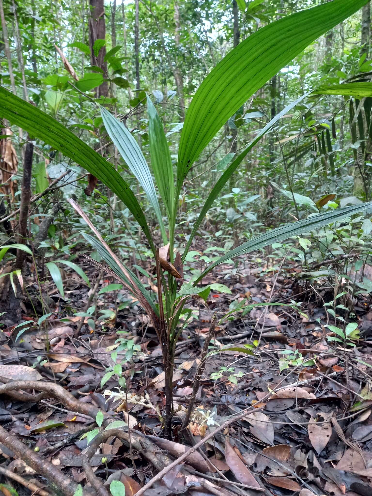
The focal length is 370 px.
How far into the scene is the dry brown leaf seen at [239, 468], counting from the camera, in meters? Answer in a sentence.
The dry brown leaf seen at [239, 468] has a depth from the camera of 0.772 m.
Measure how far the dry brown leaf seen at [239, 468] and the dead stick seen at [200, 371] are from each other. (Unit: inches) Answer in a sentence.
The vector from the dry brown leaf seen at [239, 468] to the dead stick seen at [200, 371] has a length of 9.3 in.
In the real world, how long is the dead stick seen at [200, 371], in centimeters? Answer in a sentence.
In real life, the dead stick seen at [200, 371] is about 23.8 cm long.
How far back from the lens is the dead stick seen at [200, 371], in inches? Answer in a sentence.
The depth of the dead stick seen at [200, 371] is 28.7 in.
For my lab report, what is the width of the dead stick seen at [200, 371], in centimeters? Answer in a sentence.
A gripper closing on the dead stick seen at [200, 371] needs an opening of about 1.2 cm.
